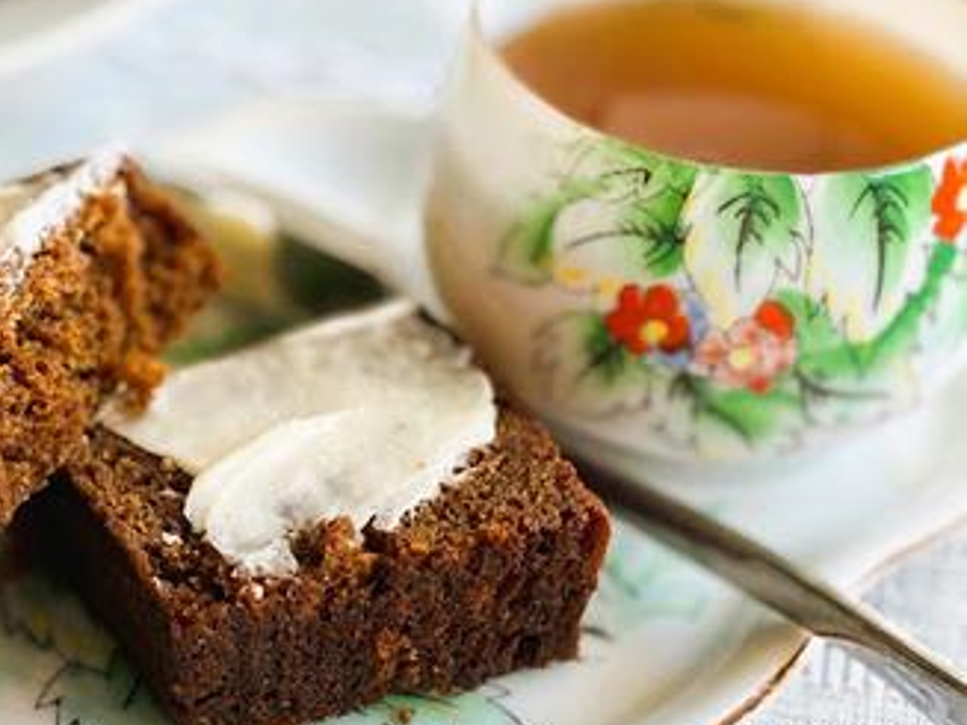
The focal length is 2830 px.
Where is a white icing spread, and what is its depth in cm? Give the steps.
Location: (317, 430)
Endpoints: (128, 439), (489, 386)
Size in pixels = √((489 − 128)² + (439 − 386)²) = 365 px
Real size ≈ 4.9 cm
Distance = focal length × real size / size in pixels = 2830 × 4.9 / 365 = 38.0 cm
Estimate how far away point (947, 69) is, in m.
0.411
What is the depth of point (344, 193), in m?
0.472
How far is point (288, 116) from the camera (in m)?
0.482
